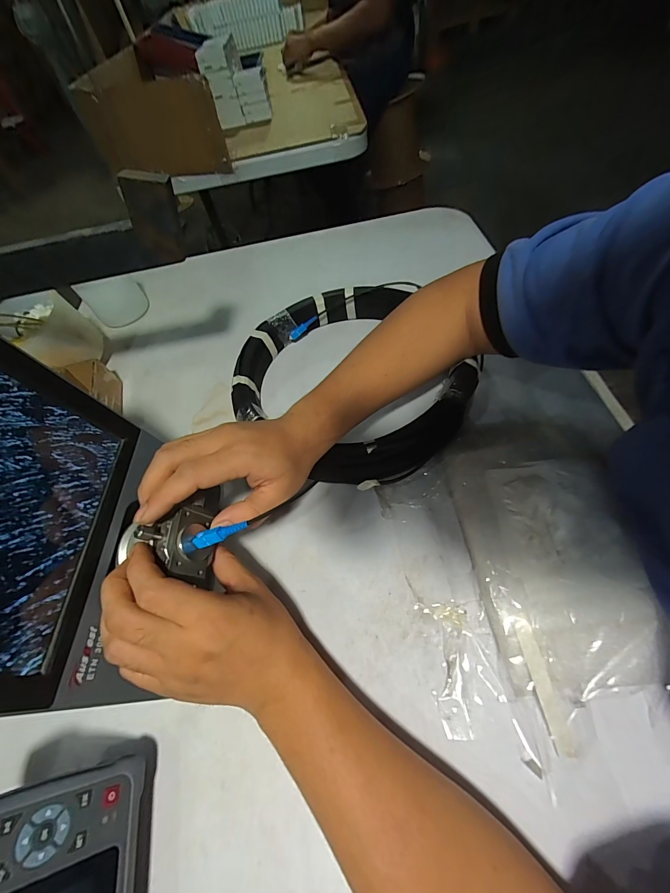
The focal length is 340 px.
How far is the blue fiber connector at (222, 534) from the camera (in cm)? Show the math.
Opposite edges: (191, 545), (248, 522)
Real size ≈ 4.4 cm
Apparent size = √((248 - 191)² + (545 - 522)²) = 61 px
Depth = focal length · real size / apparent size = 340 · 4.4 / 61 = 24.5 cm
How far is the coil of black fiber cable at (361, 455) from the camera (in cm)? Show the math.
Opposite edges: (231, 385), (476, 385)
Real size ≈ 30.5 cm
Apparent size = 476 - 231 = 245 px
Depth = focal length · real size / apparent size = 340 · 30.5 / 245 = 42.3 cm
